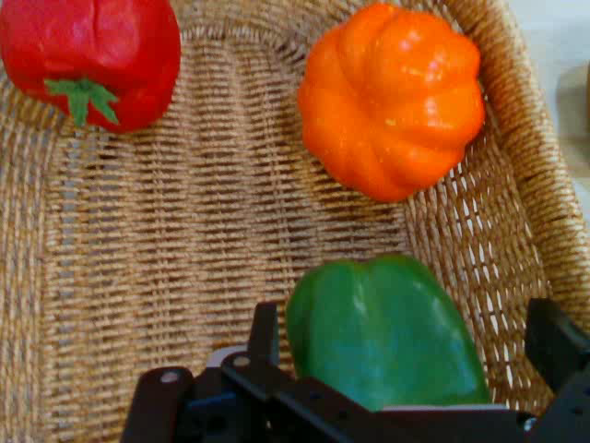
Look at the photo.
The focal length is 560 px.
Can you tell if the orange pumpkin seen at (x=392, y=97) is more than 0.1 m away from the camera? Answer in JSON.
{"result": true}
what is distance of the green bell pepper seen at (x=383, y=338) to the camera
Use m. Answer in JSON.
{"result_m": 0.190}
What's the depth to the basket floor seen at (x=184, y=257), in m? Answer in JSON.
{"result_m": 0.266}
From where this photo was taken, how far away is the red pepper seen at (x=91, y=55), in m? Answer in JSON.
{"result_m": 0.228}
